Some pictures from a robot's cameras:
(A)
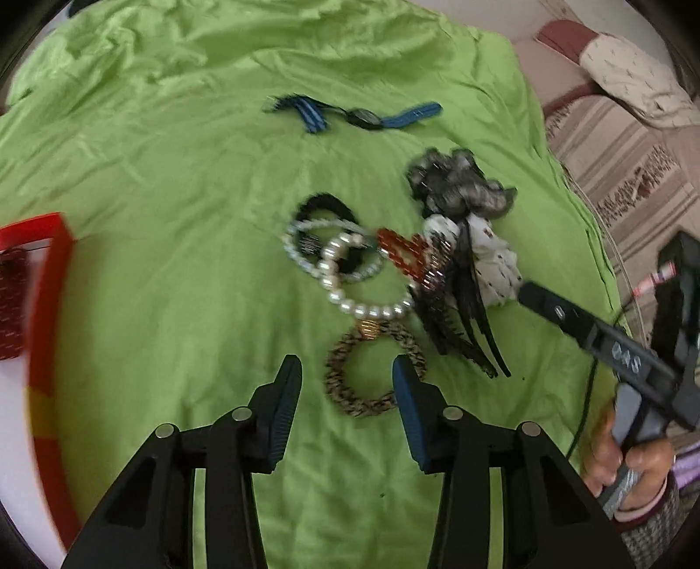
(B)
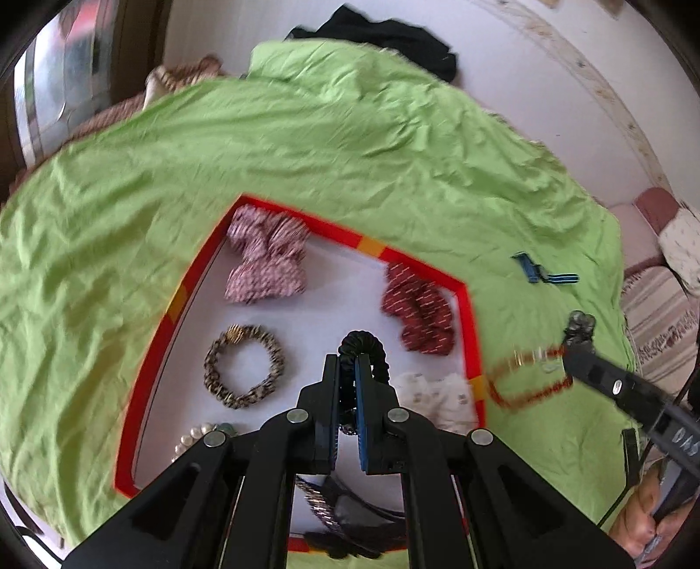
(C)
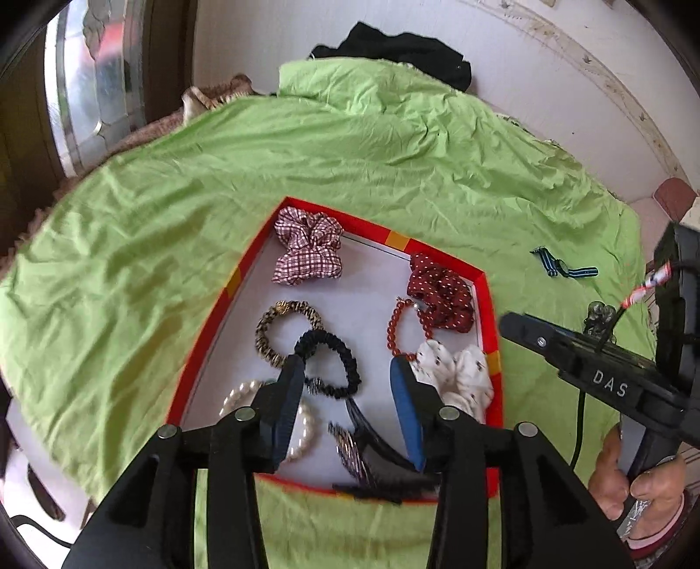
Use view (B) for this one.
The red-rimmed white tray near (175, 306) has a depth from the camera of 16.1 cm.
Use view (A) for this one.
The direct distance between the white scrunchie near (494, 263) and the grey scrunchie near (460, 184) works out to 6.8 cm.
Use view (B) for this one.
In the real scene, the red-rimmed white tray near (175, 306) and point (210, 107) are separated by 36.7 cm, point to point.
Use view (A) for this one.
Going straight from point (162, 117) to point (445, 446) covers 32.8 cm.
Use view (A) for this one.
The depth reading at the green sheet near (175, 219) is 14.4 cm.
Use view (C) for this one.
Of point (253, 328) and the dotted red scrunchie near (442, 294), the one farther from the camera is the dotted red scrunchie near (442, 294).
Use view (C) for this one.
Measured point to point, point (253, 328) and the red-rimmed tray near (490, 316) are 25.0 cm apart.
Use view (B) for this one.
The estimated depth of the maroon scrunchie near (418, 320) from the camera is 21.9 cm.
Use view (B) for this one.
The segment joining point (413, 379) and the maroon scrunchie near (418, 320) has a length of 5.3 cm.
